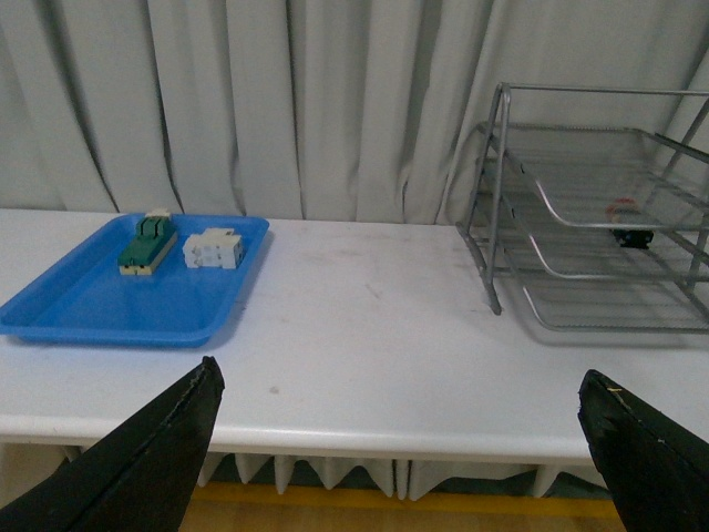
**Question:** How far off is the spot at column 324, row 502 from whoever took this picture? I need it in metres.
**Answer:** 0.991 m

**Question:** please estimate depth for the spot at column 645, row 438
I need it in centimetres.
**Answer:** 7.9 cm

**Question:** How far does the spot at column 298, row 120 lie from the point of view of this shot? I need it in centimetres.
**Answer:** 70.6 cm

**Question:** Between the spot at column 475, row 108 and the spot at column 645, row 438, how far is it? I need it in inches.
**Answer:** 25.2 in

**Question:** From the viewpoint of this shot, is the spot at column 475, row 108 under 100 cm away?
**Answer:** yes

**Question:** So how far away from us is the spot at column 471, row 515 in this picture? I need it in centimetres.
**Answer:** 96.3 cm

